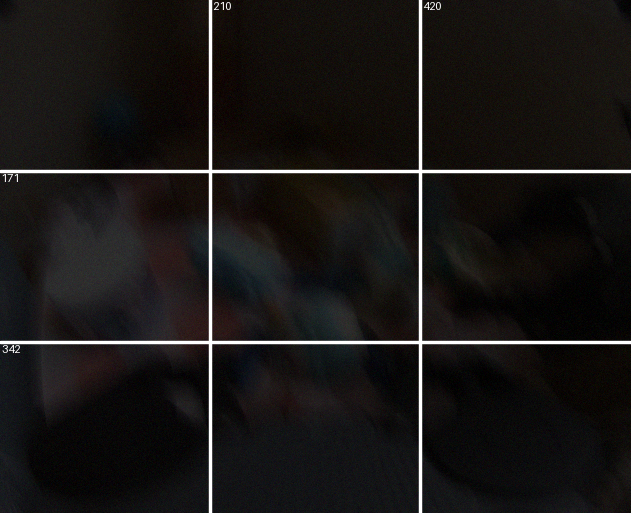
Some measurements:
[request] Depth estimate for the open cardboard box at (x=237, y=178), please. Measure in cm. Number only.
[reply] 33
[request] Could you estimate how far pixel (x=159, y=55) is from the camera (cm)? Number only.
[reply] 86
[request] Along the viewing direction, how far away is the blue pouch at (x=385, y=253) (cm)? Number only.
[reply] 26
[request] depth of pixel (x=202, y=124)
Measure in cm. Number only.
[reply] 82
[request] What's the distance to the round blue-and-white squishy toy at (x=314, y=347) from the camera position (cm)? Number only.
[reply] 12
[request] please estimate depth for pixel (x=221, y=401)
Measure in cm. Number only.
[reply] 7
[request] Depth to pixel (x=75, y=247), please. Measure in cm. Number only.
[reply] 20
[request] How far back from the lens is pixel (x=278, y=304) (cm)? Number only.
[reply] 26
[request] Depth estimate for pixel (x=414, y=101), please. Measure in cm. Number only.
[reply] 40
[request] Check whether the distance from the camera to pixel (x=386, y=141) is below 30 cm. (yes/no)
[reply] no
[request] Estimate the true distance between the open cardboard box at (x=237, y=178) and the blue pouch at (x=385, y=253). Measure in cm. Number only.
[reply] 19
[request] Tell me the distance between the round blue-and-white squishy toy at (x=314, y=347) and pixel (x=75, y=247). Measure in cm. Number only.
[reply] 23
